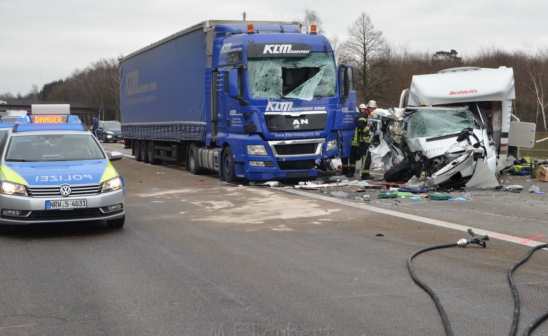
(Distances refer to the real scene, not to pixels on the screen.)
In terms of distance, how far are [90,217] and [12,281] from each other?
8.21 ft

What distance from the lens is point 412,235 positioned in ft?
30.8

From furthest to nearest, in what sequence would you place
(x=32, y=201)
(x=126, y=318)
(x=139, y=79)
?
(x=139, y=79), (x=32, y=201), (x=126, y=318)

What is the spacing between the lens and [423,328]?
5147 millimetres

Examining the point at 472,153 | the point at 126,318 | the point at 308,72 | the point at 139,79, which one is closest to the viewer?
the point at 126,318

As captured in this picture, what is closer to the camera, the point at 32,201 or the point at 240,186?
the point at 32,201

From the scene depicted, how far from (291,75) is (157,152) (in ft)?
29.9

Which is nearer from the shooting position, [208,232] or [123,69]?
[208,232]

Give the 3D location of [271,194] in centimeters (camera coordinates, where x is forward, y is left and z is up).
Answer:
(1463, 6, -58)

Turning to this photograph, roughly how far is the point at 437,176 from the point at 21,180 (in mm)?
8587

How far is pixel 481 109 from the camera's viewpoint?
17.1 metres

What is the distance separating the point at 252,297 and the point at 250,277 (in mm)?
780

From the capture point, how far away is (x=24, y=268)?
7.37 m

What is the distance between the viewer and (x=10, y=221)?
8.98m

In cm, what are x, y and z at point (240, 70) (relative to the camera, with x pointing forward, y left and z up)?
(1590, 80, 235)

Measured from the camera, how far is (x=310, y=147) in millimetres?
16251

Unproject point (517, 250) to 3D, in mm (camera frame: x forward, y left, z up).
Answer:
(8180, -3010, -1021)

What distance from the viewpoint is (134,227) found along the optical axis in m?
10.2

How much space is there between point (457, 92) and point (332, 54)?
3263mm

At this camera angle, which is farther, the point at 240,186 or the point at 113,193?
the point at 240,186

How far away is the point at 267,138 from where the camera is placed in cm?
1585

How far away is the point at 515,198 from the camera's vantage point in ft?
43.6

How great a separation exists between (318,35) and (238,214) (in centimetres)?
716
